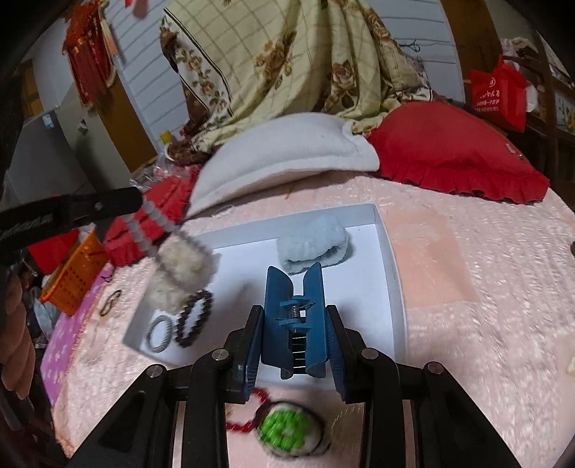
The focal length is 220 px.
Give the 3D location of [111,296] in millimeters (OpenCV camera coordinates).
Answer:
(-408, 92, 382)

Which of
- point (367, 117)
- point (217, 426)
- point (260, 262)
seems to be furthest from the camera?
point (367, 117)

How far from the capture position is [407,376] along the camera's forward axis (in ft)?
0.220

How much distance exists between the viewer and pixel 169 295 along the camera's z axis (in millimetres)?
270

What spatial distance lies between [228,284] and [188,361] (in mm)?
112

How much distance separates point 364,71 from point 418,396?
95.0cm

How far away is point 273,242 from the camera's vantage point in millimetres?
312

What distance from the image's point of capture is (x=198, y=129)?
0.861 m

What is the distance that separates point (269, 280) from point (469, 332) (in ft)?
0.589

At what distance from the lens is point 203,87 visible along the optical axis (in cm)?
73.0

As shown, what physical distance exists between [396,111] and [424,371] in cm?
52.2

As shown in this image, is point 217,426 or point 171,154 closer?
point 217,426

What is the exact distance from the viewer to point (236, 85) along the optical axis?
727 millimetres

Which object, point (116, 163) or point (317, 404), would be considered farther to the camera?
point (116, 163)

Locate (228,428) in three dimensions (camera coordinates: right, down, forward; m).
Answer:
(-0.055, 0.155, 0.150)

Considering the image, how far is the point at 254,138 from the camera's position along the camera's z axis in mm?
408

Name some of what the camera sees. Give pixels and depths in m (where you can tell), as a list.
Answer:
- blue clip (295, 317): 0.119 m
- strand (163, 217)
- pink bedspread (485, 324)

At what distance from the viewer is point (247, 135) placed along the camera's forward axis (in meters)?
0.432
